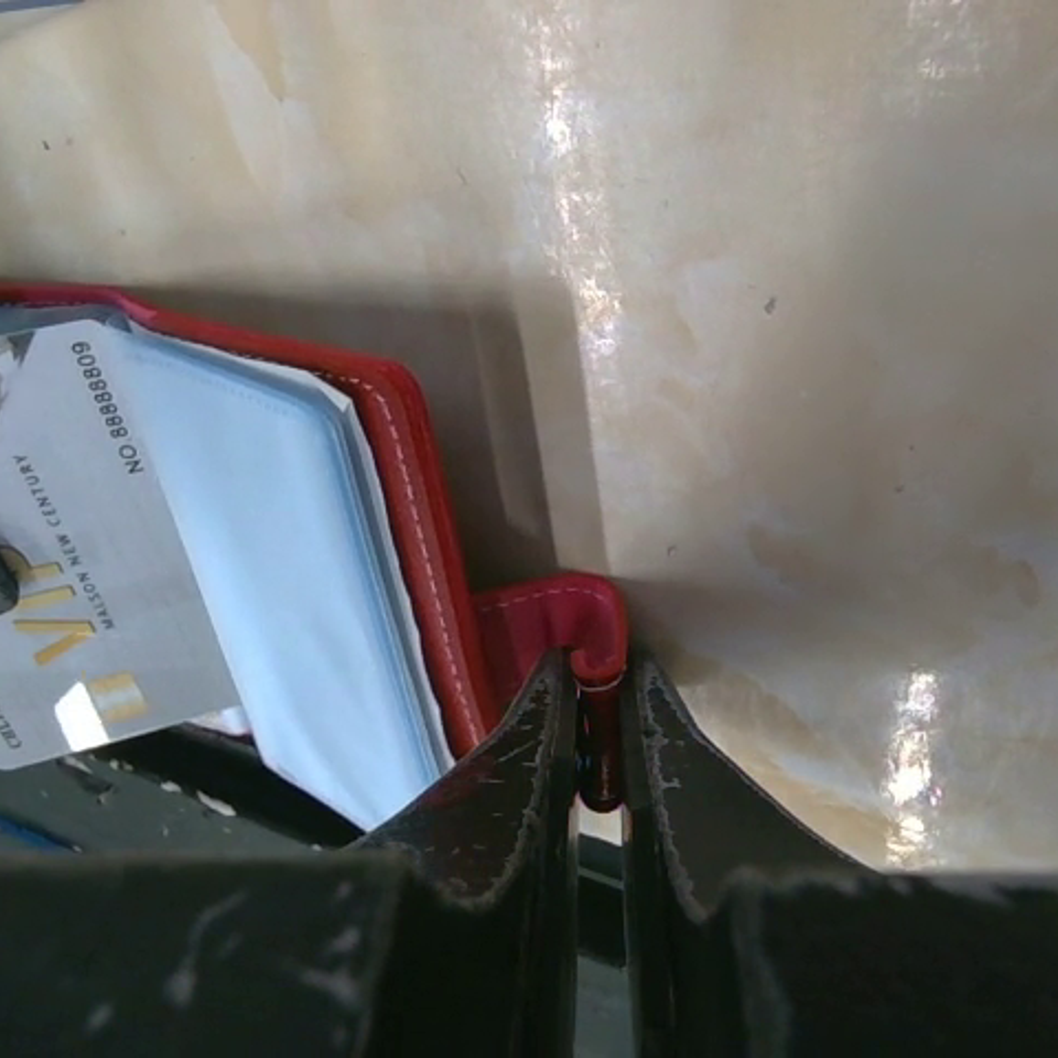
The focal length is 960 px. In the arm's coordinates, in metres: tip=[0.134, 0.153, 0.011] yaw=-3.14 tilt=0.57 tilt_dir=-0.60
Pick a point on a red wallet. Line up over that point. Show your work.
Red wallet: pixel (486, 633)
Spot straight below the gripper: (615, 658)
Error right in the picture ≈ -0.015 m
Error up in the picture ≈ 0.007 m
Picture right, in the arm's axes = (cos(yaw), sin(yaw)) = (cos(-3.14), sin(-3.14)) = (-1.000, -0.002)
Picture up, in the arm's axes = (-sin(yaw), cos(yaw)) = (0.002, -1.000)
Move = error right × picture right + error up × picture up = -0.015 × (-1.000, -0.002) + 0.007 × (0.002, -1.000) = (0.015, -0.007) m
New position = tip + move = (0.134, 0.153) + (0.015, -0.007) = (0.149, 0.146) m
Distance to move = √(0.015² + (-0.007)²) = 0.017 m
Already lined up (within 0.02 m)? 0.017 < 0.02, so yes
